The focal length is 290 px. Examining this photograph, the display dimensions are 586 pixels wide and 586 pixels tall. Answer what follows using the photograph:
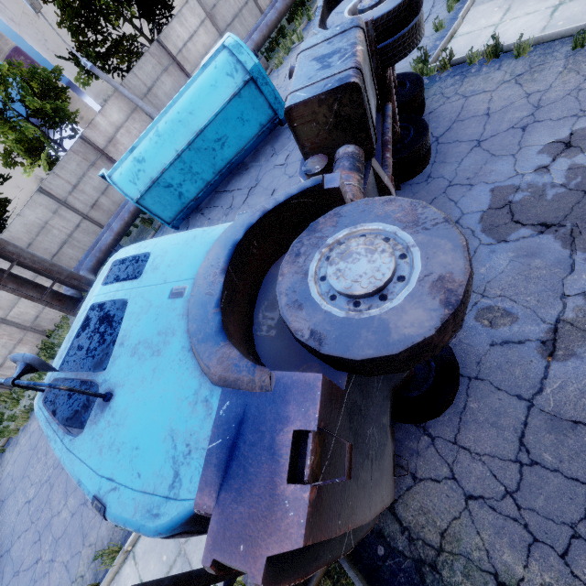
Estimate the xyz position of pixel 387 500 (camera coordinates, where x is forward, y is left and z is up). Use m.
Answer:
(3.12, -1.01, -2.21)

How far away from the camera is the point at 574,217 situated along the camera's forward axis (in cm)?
383

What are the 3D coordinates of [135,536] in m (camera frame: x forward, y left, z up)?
(5.42, 2.92, -4.50)

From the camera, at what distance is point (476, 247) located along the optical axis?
4.38m

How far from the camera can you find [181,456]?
1.73 metres

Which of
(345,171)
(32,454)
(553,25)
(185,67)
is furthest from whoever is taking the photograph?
(185,67)

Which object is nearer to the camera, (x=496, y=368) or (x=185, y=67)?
(x=496, y=368)

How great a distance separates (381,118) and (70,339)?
525 centimetres

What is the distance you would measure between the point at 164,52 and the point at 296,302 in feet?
57.8

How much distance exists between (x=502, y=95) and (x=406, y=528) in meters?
7.15

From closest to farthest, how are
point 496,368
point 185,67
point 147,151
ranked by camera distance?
point 496,368 < point 147,151 < point 185,67

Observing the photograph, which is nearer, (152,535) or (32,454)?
(152,535)

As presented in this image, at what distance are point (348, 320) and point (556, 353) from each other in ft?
10.0

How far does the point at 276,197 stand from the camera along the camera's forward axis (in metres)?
2.46

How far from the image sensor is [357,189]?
2.87 m

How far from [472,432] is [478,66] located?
23.4 ft

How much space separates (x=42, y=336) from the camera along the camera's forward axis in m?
14.1

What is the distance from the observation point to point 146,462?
5.93 ft

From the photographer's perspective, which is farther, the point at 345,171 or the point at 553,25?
the point at 553,25

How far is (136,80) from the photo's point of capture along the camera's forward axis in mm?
13555

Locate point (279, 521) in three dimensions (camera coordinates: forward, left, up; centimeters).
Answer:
(136, 6, -106)

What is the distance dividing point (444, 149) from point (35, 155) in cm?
2104

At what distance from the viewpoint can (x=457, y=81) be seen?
6270 mm
